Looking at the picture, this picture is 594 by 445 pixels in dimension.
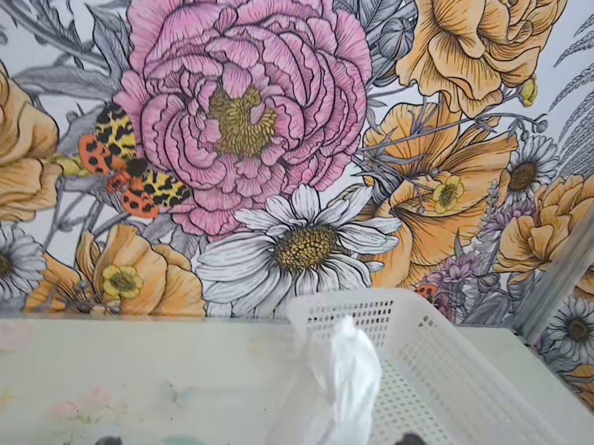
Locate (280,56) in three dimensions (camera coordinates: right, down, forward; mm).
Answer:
(-25, -197, 532)

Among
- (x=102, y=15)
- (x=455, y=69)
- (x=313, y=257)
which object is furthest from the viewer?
(x=313, y=257)

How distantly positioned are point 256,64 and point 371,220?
30.6cm

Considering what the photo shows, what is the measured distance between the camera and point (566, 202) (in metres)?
0.83

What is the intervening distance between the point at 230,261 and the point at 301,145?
202 millimetres

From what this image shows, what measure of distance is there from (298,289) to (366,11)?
0.41 metres

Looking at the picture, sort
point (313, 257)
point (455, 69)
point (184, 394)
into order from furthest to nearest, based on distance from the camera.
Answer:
point (313, 257), point (455, 69), point (184, 394)

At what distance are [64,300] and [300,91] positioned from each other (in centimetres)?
44.2

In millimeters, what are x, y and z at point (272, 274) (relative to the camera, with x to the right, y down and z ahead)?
(-46, 80, 690)

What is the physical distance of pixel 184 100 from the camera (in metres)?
0.52

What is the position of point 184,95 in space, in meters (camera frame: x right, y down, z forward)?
(-0.143, -0.148, 0.514)

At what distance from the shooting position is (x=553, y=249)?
2.906 feet

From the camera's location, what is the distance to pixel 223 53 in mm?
507

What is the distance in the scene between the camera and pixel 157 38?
0.47m

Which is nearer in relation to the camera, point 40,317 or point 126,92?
point 126,92

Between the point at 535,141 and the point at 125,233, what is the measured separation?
2.196ft

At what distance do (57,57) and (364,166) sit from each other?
42.8 cm

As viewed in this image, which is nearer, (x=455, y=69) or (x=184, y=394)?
(x=184, y=394)

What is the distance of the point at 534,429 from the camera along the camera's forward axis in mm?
544

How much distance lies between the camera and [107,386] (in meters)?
0.51

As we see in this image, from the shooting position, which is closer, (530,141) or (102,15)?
(102,15)

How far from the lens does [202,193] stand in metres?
0.58

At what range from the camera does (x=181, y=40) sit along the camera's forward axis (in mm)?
485
